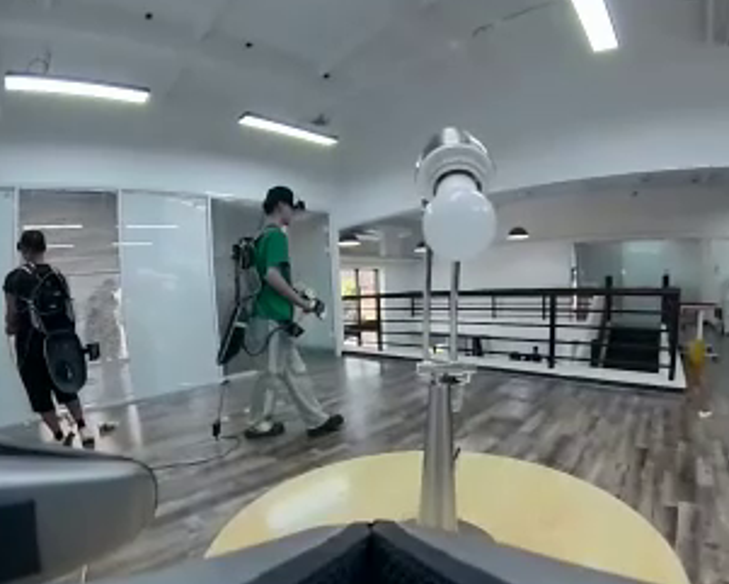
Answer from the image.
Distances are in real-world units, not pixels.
The distance from the point at column 555, row 539 to the point at column 277, row 202 is 275 centimetres.
Of the point at column 144, row 221 and the point at column 555, row 539, the one with the larger depth is the point at column 144, row 221.
Looking through the camera, the point at column 366, row 241 is about 685 centimetres away.
When the point at column 393, row 386 and the point at column 277, row 202 are compared by distance to the camera, the closer is the point at column 277, row 202.
In this image, the depth of the point at column 134, row 158 is roughly 396 centimetres.
